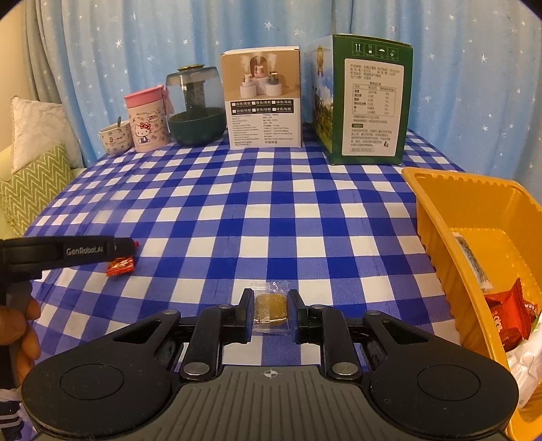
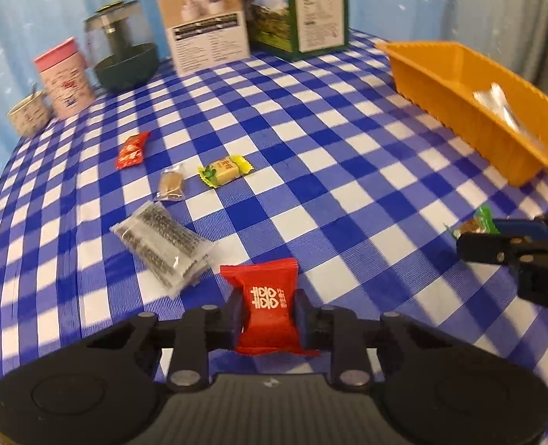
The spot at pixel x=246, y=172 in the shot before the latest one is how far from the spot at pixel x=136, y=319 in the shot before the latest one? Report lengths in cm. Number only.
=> 25.5
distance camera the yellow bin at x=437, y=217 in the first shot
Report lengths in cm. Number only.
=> 17.2
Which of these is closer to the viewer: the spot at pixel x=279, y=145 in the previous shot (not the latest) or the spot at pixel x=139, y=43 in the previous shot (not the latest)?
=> spot at pixel x=279, y=145 in the previous shot (not the latest)
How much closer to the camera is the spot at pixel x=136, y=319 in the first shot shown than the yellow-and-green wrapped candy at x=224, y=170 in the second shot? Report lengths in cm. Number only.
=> 5.6
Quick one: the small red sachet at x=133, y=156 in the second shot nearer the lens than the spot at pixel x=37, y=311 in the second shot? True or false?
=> False.
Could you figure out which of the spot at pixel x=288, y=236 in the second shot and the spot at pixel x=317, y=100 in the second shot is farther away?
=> spot at pixel x=317, y=100 in the second shot
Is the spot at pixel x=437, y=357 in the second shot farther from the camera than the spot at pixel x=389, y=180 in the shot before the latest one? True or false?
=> False.
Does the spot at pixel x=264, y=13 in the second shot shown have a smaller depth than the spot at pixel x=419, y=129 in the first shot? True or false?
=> True.
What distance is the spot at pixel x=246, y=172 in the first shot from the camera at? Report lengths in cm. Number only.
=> 36.7
